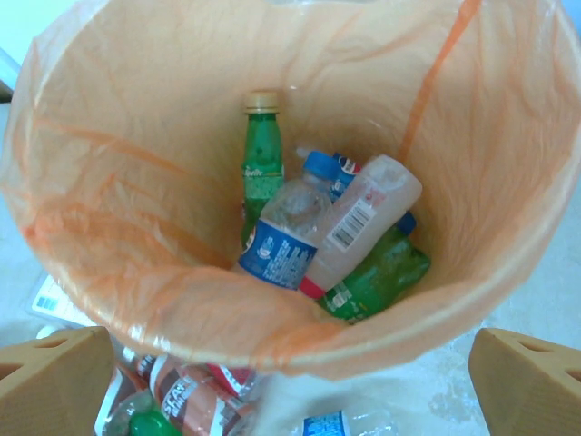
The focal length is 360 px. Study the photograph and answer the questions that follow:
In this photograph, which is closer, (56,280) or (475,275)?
(475,275)

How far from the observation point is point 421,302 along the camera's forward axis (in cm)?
11.7

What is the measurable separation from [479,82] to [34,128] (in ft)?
0.831

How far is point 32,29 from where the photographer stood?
547 mm

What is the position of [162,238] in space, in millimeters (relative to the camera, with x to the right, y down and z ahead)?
(-97, 17, 273)

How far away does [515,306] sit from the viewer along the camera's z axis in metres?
0.381

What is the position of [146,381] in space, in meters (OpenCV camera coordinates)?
(-0.150, 0.176, 0.377)

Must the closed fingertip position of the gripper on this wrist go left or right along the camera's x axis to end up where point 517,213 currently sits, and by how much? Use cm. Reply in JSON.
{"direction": "right", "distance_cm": 8.1}

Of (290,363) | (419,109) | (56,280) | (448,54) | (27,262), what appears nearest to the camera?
(290,363)

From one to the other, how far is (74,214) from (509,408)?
0.618 feet

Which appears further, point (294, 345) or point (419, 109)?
point (419, 109)

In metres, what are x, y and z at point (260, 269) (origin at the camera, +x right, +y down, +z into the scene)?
(-0.022, 0.043, 0.289)

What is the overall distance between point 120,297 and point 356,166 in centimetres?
28.7

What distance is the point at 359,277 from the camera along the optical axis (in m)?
0.337

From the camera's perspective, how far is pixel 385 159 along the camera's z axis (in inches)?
12.45

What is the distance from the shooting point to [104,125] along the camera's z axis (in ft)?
0.761

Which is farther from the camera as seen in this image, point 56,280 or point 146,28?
point 146,28

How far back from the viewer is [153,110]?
0.273m

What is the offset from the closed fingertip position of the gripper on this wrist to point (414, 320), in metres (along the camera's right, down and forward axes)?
(0.040, -0.001, 0.020)

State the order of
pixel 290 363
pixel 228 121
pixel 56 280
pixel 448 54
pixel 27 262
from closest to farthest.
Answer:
pixel 290 363, pixel 56 280, pixel 448 54, pixel 228 121, pixel 27 262

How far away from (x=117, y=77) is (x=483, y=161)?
248mm

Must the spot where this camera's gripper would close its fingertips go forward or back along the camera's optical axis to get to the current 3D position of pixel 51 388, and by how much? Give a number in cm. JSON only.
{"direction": "back", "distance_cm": 2.1}

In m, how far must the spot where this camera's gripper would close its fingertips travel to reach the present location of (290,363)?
0.026

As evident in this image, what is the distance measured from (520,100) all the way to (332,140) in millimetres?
219

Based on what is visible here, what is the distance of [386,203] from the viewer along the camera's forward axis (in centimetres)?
31.2

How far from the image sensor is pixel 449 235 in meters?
0.293

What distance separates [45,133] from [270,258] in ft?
0.558
